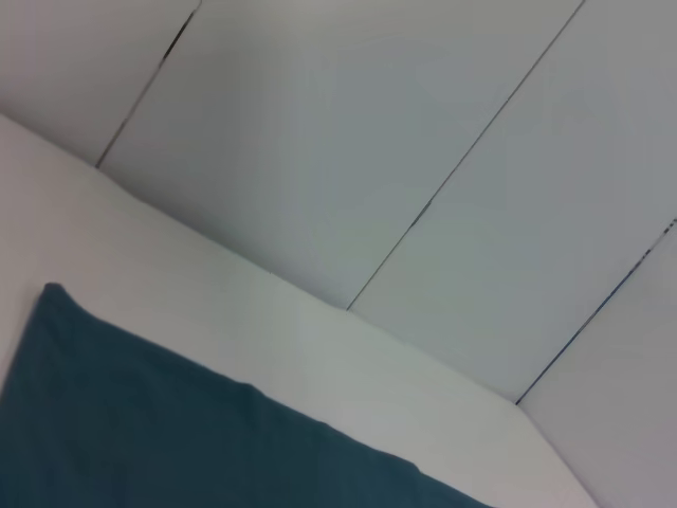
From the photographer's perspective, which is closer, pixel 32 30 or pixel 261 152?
pixel 32 30

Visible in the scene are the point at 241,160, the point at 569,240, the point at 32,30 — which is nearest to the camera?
the point at 32,30

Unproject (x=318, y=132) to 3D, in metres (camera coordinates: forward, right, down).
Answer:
(0.831, -0.016, -0.162)

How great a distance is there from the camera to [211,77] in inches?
30.54

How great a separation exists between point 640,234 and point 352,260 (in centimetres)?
46.8

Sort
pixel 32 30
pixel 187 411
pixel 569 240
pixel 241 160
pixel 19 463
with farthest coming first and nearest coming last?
pixel 569 240 → pixel 241 160 → pixel 32 30 → pixel 187 411 → pixel 19 463

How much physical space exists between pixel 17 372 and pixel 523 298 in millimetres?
797

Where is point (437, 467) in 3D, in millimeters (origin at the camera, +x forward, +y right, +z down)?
(679, 111, 219)

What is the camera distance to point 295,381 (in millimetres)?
631

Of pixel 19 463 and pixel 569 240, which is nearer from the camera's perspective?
pixel 19 463

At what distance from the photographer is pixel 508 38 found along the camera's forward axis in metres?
0.84

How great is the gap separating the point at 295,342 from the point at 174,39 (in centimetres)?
37.6

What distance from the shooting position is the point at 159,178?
0.81 meters

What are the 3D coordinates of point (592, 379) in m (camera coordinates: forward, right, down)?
(1.024, 0.411, 0.191)

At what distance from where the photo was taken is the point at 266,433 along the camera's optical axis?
512 mm

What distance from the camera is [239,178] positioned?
83.5 centimetres

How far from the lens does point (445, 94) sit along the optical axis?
0.85 m

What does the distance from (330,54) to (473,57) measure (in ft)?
0.62

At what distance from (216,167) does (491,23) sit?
0.39 m

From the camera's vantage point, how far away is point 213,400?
504mm

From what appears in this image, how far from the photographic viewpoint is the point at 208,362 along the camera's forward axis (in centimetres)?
55.5

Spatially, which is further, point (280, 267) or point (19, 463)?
point (280, 267)

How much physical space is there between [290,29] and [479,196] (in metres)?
0.35
